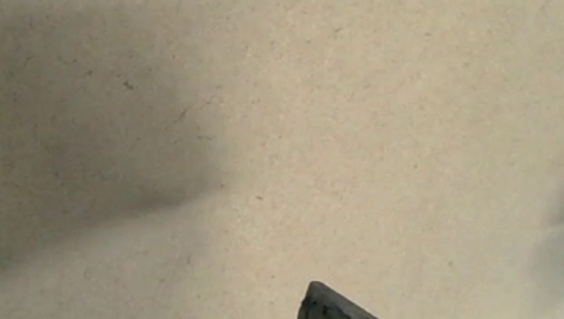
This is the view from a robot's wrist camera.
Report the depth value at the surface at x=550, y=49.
Around 25.9 cm.

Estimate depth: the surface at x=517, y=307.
Around 34.5 cm.

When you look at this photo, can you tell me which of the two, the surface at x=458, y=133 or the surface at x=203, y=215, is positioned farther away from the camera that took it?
The surface at x=458, y=133.

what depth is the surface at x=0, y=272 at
Around 14.7 cm.

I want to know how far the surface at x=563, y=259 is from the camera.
Around 35.4 cm.

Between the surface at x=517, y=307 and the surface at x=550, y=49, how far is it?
Around 13.9 cm.

